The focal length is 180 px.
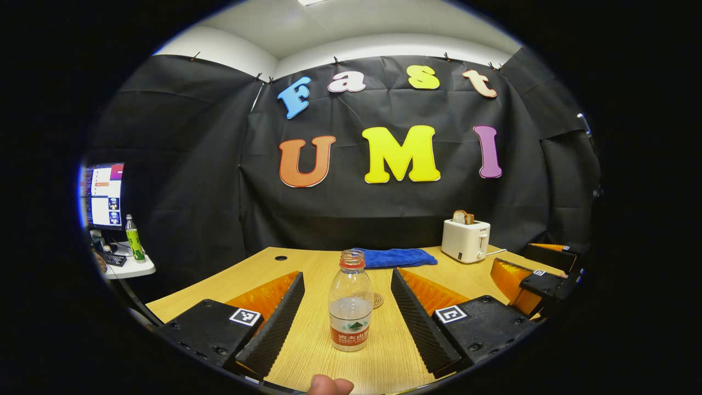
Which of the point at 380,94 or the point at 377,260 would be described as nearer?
the point at 377,260

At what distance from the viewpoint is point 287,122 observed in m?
0.841

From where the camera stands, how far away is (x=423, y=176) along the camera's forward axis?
71.8 centimetres

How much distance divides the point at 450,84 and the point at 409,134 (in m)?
0.514

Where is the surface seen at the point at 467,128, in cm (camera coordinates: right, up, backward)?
(58.9, 41.7, -65.8)

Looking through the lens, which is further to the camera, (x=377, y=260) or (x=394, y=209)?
(x=394, y=209)

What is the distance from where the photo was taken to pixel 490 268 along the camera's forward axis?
1.354ft

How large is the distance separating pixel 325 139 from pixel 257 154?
39.6cm

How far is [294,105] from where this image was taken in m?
0.850

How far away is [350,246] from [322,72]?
118.7cm

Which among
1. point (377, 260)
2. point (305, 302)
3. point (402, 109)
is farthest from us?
point (402, 109)

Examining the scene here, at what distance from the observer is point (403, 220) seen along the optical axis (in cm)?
72.7

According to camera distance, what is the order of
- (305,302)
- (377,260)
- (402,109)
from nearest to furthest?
(305,302) < (377,260) < (402,109)

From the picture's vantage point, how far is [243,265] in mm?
516

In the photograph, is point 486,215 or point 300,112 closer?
point 486,215

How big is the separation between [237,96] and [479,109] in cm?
144.3

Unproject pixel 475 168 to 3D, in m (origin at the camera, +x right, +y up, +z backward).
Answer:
(0.593, 0.179, -0.661)

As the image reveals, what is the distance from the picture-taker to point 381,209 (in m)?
0.741

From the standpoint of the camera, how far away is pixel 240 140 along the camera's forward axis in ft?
2.732

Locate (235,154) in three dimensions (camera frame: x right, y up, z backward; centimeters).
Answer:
(-64.6, 30.3, -81.0)

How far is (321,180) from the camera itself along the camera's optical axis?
78.9 centimetres

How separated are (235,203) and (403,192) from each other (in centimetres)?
85.4

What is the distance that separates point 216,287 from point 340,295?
0.416m
